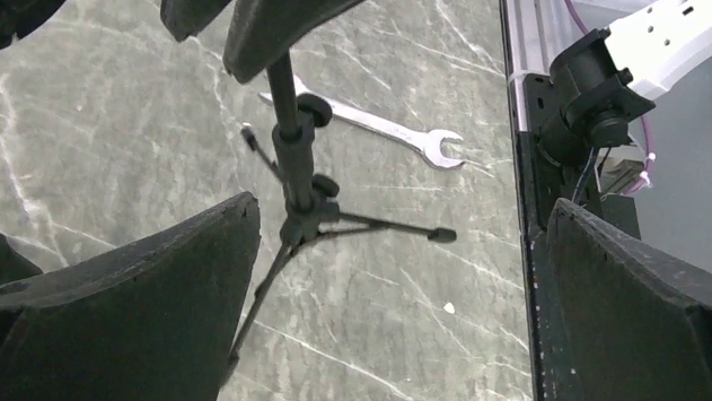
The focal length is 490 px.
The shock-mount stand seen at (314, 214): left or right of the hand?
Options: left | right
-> left
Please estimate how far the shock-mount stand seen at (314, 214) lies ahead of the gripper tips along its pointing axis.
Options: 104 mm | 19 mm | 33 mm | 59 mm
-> 59 mm
